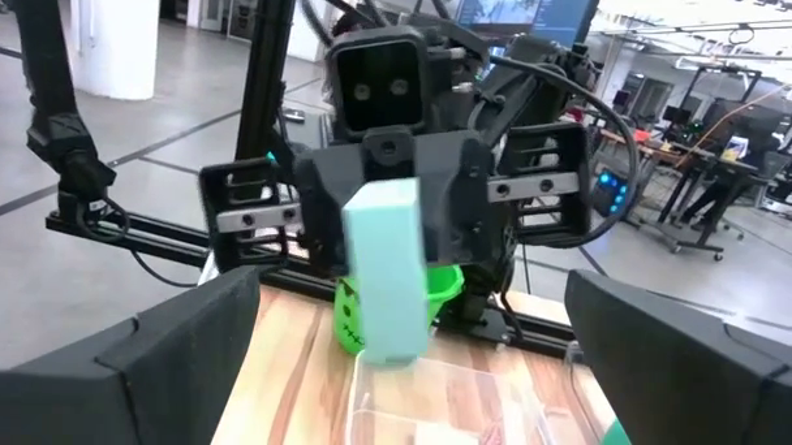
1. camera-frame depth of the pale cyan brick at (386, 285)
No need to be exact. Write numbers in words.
ten centimetres
